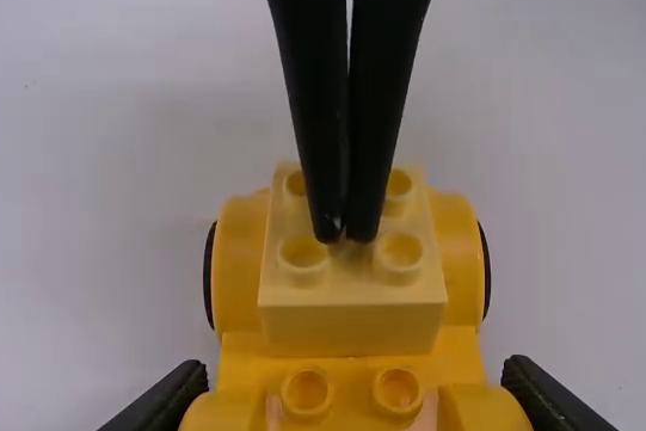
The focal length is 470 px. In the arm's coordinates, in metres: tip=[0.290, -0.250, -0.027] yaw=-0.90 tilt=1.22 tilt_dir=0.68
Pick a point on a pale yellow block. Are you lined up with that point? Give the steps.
Pale yellow block: at (352, 312)
Going straight down, the gripper lands at: (358, 384)
Gap right in the picture ~ 0.000 m
Gap up in the picture ~ 0.001 m
Picture right, in the arm's axes = (cos(yaw), sin(yaw)) = (cos(-0.90), sin(-0.90)) = (0.622, -0.783)
Picture up, in the arm's axes = (-sin(yaw), cos(yaw)) = (0.783, 0.622)
Move = gap right * picture right + gap up * picture up = 0.000 * (0.622, -0.783) + 0.001 * (0.783, 0.622) = (0.001, 0.001) m
New position = tip + move = (0.290, -0.250) + (0.001, 0.001) = (0.291, -0.249) m
Distance to move = sqrt(0.001**2 + 0.001**2) = 0.001 m
Lined up (within 0.02 m)? 0.001 < 0.02, so yes
